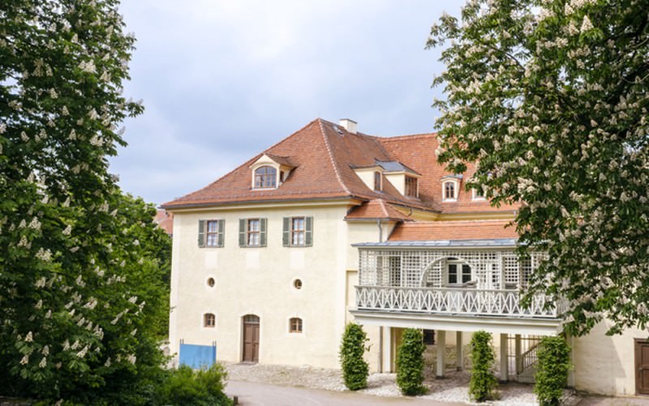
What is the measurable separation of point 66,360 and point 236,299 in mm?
18611

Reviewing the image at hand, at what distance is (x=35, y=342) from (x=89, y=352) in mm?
1039

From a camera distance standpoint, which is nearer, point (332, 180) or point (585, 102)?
point (585, 102)

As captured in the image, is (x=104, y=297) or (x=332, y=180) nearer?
(x=104, y=297)

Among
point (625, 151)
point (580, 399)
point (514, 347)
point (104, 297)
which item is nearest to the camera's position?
point (625, 151)

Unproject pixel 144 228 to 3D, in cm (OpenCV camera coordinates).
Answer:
(-696, 99, 2689)

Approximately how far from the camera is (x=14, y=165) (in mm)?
11867

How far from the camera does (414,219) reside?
1166 inches

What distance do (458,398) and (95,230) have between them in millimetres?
13805

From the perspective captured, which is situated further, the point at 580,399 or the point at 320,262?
the point at 320,262

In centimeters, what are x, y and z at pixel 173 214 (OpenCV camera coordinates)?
(-693, 54, 3180)

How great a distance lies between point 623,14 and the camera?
9.44 m

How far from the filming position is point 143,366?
587 inches

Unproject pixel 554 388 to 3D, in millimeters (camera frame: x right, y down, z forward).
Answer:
(6800, 5480, 20531)

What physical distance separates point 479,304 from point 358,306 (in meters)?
4.40

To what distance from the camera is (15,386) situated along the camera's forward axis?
46.9ft

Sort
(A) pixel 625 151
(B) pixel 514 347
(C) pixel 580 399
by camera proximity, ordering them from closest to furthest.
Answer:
(A) pixel 625 151, (C) pixel 580 399, (B) pixel 514 347

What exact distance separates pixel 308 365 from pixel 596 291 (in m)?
17.9

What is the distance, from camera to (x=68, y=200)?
40.0 feet

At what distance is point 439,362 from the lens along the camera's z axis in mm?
24812

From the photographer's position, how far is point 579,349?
76.1ft

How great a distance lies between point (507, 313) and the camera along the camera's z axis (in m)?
21.6

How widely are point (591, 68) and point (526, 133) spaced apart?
150cm
